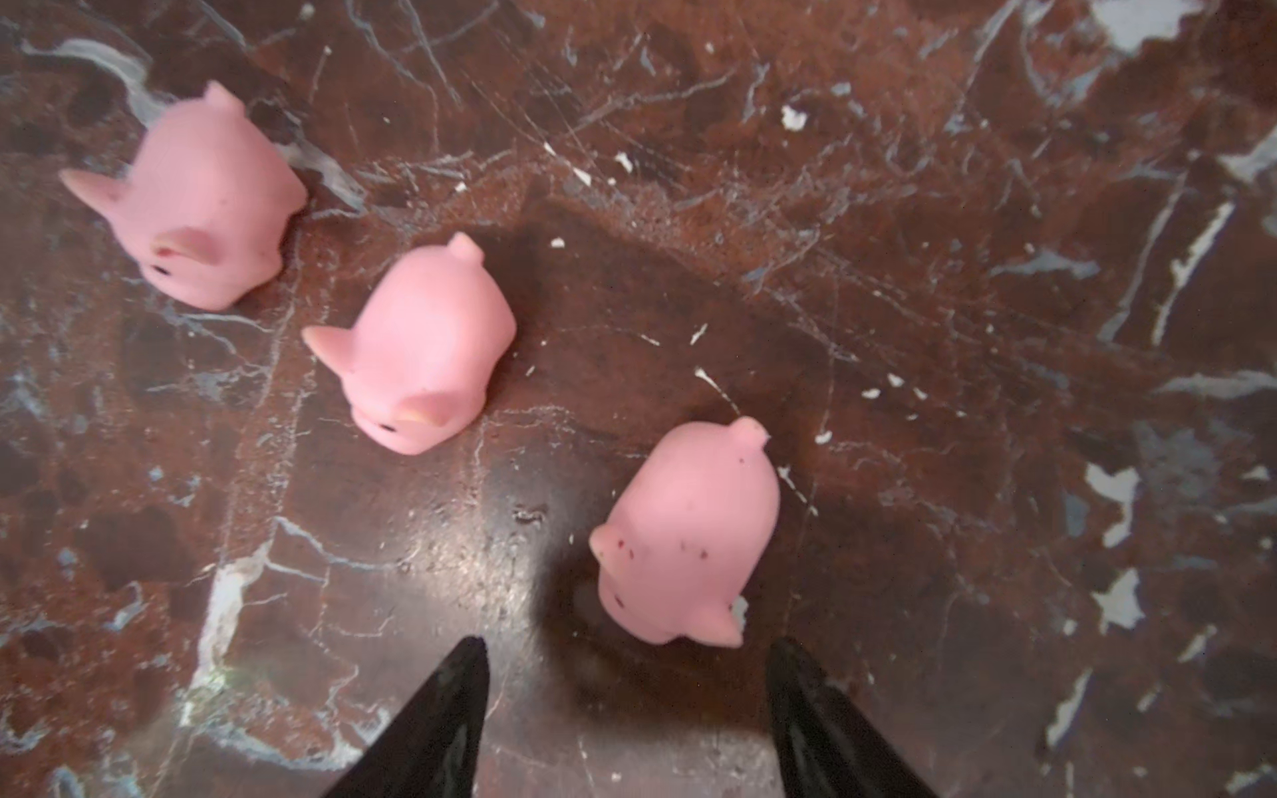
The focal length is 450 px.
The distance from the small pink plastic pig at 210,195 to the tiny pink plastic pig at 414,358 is 0.064 meters.
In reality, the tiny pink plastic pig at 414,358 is 0.039 meters wide.
